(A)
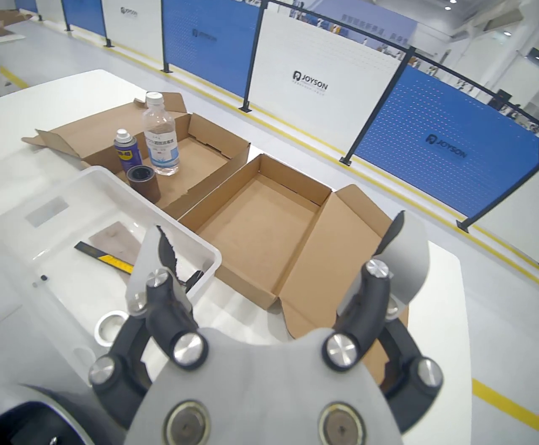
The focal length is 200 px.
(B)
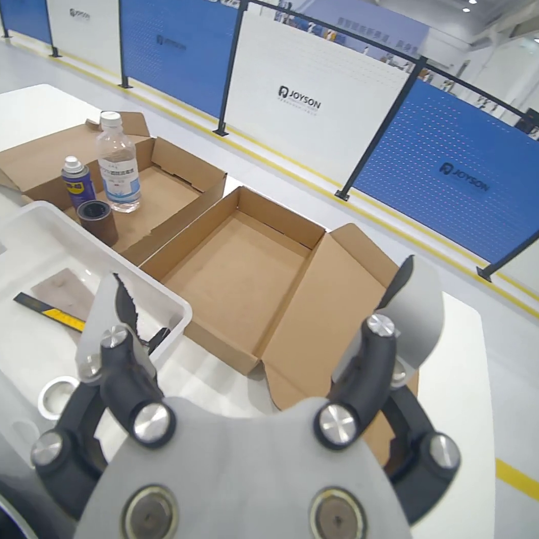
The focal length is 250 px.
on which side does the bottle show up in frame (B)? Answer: left
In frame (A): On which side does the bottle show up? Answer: left
